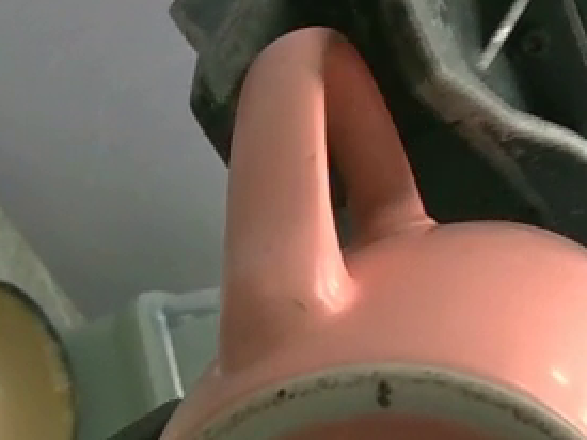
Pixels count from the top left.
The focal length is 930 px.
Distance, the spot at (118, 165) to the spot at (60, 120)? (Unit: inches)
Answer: 2.1 inches
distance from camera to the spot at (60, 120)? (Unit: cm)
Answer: Estimated at 73.4 centimeters.
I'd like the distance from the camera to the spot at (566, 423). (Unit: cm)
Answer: Approximately 8.3 centimeters.
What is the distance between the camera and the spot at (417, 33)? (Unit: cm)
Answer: The camera is 13.6 centimeters from the spot at (417, 33).
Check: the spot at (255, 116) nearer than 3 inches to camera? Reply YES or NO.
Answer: NO
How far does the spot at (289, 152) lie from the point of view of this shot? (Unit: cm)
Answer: Close to 11.3 centimeters.
